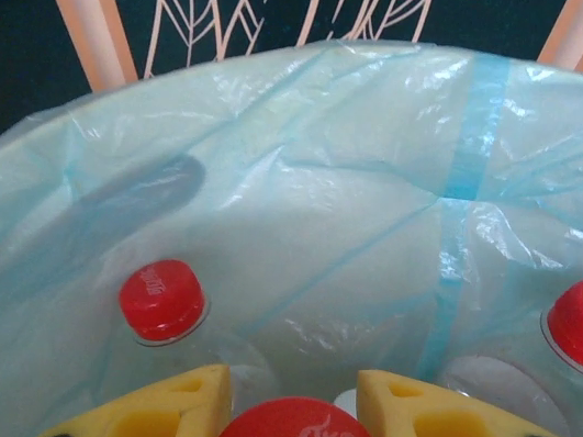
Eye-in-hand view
<question>I want to know how far the spot at (515, 339) is from the camera. Roughly is fine.</question>
<answer>Roughly 18 cm.</answer>
<question>I want to know how far the spot at (7, 86) is from the camera. Roughly is fine.</question>
<answer>Roughly 35 cm.</answer>
<question>I want to know how far the spot at (284, 199) is from the camera. Roughly is fine.</question>
<answer>Roughly 18 cm.</answer>
<question>I want to know how far the spot at (170, 351) is from the camera. Roughly is fine.</question>
<answer>Roughly 17 cm.</answer>
<question>I want to know how far the spot at (55, 195) is from the camera. Roughly is fine.</question>
<answer>Roughly 12 cm.</answer>
<question>I want to know how far the spot at (314, 231) is from the camera. Roughly is fine.</question>
<answer>Roughly 18 cm.</answer>
